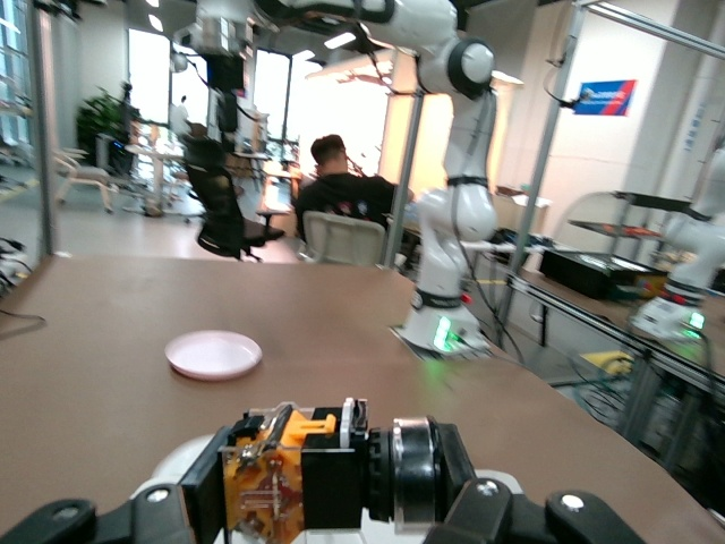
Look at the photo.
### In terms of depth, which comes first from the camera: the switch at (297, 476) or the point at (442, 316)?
The switch at (297, 476), it seems.

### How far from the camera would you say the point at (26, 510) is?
That's 52.0 centimetres.

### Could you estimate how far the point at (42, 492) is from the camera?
Its depth is about 54.8 centimetres.

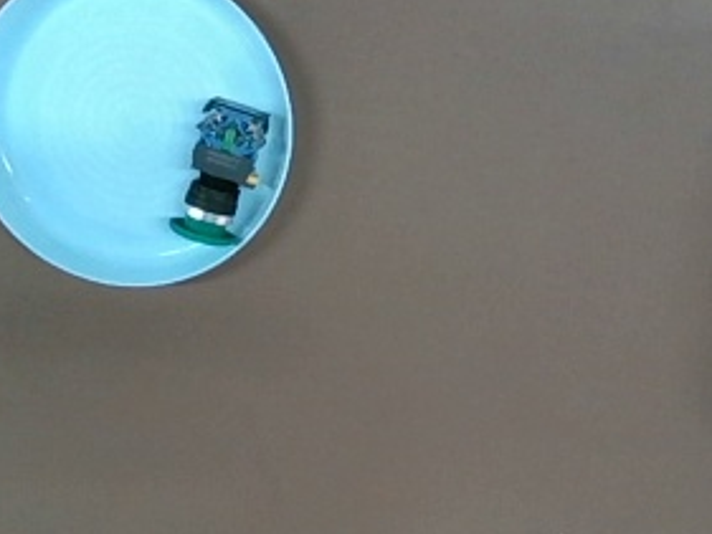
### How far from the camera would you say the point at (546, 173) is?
That's 55.4 centimetres.

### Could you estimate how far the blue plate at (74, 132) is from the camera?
Its depth is about 56.1 centimetres.

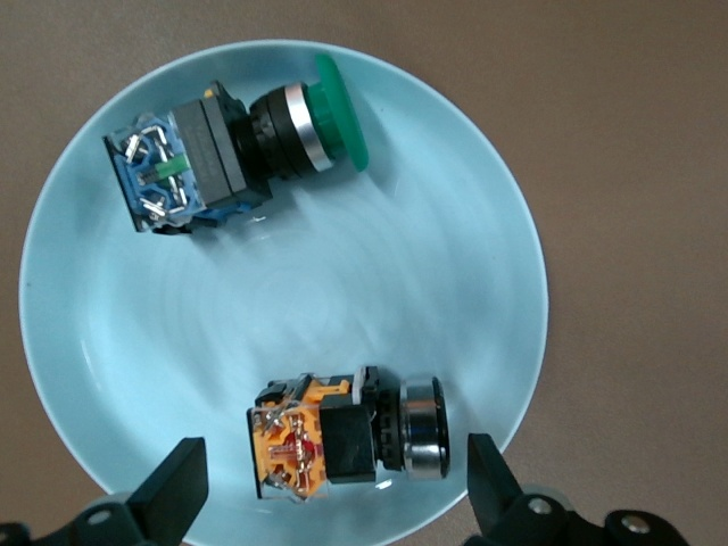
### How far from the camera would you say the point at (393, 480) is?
That's 16.7 centimetres.

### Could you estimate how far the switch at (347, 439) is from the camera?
Its depth is about 14.2 centimetres.

